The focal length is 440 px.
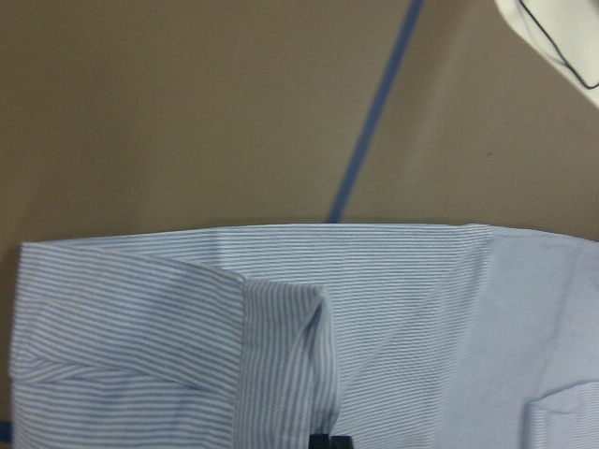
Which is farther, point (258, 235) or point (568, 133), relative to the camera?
point (568, 133)

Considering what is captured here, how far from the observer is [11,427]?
238 millimetres

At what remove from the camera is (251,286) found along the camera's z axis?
22.5 cm

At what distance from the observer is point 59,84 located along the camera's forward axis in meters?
0.252

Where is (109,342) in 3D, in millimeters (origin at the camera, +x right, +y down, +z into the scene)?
(-102, 62, 233)

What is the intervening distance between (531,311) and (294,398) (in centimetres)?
33.8

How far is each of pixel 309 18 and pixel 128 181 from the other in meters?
0.186

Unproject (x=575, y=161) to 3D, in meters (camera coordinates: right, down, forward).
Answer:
(0.324, -0.078, 0.511)

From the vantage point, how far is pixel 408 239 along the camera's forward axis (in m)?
0.354

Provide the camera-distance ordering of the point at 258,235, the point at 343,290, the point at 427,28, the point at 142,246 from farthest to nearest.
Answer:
the point at 427,28 → the point at 343,290 → the point at 258,235 → the point at 142,246

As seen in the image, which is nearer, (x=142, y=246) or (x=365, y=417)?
(x=142, y=246)

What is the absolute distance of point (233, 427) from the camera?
208 mm

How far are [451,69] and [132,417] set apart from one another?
15.24 inches

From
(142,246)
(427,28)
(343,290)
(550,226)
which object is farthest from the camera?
(550,226)

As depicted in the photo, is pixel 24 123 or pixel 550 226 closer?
pixel 24 123

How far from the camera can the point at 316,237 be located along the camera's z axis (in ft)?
1.037

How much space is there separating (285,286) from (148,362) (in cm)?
9.3

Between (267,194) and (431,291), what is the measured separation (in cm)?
16.0

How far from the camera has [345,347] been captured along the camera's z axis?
317mm

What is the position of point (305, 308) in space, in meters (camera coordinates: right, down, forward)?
(0.002, 0.035, 0.189)

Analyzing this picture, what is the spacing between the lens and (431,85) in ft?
1.309

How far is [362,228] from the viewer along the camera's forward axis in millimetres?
334

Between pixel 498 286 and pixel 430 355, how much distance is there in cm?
10.4
